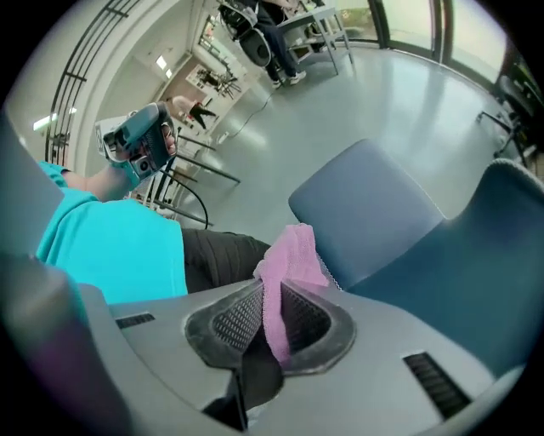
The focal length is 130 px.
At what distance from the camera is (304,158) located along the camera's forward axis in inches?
38.64

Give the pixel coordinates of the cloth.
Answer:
[288, 265]

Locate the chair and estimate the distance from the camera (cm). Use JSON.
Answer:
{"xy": [373, 204], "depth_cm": 30.6}

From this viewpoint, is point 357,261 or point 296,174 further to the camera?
point 296,174

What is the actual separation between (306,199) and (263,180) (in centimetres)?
81.7

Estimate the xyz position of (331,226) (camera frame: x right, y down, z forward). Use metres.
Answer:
(0.172, 0.033, 0.355)

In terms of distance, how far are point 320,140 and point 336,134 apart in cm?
13.6

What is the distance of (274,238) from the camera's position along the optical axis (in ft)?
3.211

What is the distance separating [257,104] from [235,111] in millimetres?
677

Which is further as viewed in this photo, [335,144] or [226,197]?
[226,197]

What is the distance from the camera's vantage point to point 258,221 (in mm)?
1093

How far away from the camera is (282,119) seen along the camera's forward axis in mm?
1225

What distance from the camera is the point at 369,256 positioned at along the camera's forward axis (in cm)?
28.2

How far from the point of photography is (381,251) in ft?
0.884

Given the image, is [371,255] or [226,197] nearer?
[371,255]

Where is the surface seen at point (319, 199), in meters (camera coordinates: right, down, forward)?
(0.148, -0.051, 0.396)

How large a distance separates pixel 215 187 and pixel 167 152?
1578mm

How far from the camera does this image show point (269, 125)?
132.5 cm

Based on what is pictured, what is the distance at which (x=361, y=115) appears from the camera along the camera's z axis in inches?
30.13
